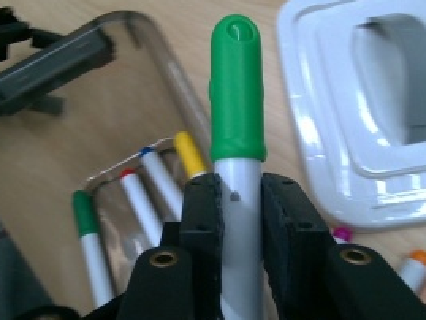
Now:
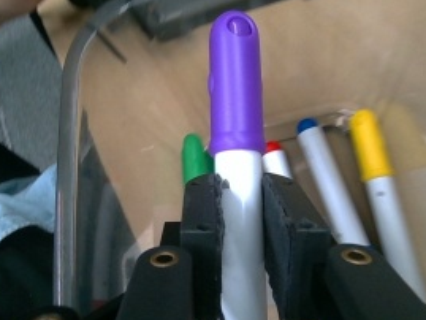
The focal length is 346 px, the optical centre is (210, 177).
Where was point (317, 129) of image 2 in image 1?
[154, 152]
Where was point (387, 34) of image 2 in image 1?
[192, 79]
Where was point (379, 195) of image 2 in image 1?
hidden
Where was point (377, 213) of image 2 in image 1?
hidden
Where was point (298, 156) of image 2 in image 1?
[150, 176]
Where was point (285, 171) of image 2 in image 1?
[138, 188]
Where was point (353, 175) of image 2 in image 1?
[188, 177]
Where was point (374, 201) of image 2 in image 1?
hidden
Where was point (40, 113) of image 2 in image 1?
out of view
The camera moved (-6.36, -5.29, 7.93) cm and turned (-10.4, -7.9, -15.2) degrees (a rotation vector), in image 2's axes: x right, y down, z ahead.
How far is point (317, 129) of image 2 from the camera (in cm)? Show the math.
In image 1: (154, 152)
Lens distortion: small
Without the rotation = (154, 152) rotated by (10.4, 7.9, 15.2) degrees = (218, 81)
Parallax in x = 218 − 317 = -99 px
Pixels from centre = 218 − 210 = 8 px
Depth = (focal length × move right − pixels from centre × move ahead) / parallax = (346 × (-6.36) − 8 × 7.93) / (-99) = (-2200.56 − 63.44) / (-99) = -2264 / (-99) = 22.9 cm
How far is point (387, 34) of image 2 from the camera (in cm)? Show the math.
In image 1: (192, 79)
Lens distortion: small
Without the rotation = (192, 79) rotated by (10.4, 7.9, 15.2) degrees = (277, 11)
Parallax in x = 277 − 387 = -110 px
Pixels from centre = 277 − 210 = 67 px
Depth = (focal length × move right − pixels from centre × move ahead) / parallax = (346 × (-6.36) − 67 × 7.93) / (-110) = (-2200.56 − 531.31) / (-110) = -2731.87 / (-110) = 24.8 cm
